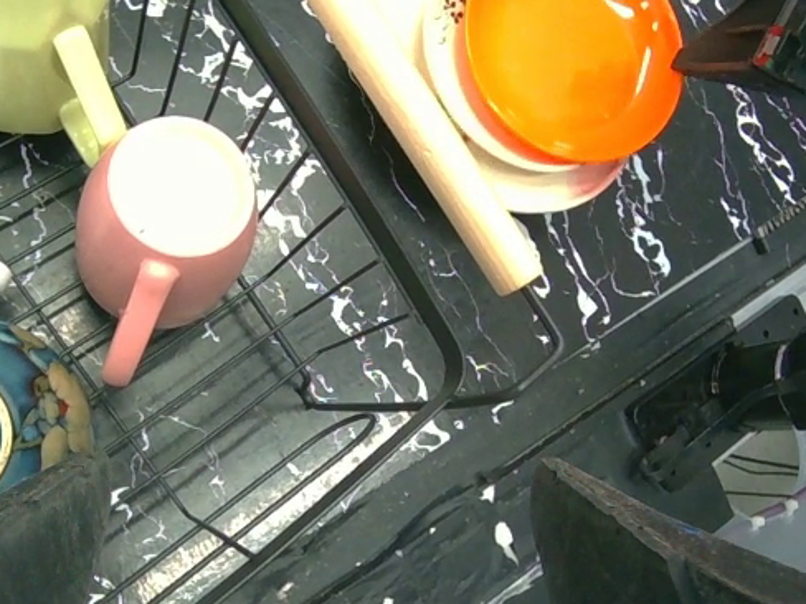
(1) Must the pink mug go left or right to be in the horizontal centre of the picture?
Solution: Right
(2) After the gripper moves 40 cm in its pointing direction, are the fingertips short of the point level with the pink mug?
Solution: No
